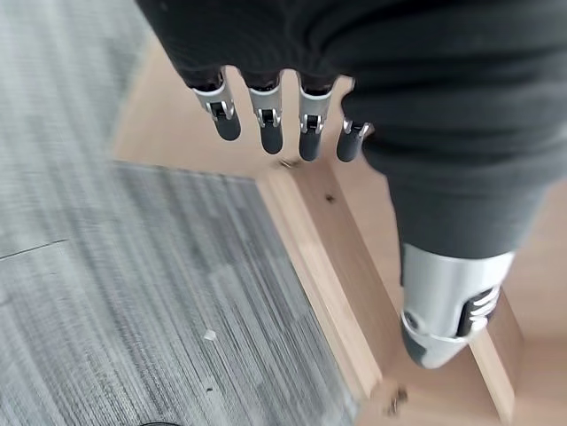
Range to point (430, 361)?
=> Roughly 8.8 cm.
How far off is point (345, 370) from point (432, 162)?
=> Roughly 97.3 cm.
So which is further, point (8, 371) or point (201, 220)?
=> point (201, 220)
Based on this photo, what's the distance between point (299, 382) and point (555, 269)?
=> 76.9 cm or so.
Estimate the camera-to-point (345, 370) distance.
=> About 89.4 cm.
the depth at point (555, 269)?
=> It's 75.2 cm away.
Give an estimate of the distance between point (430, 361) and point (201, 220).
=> I get 72.3 cm.
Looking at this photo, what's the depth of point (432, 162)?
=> 5.3 cm.
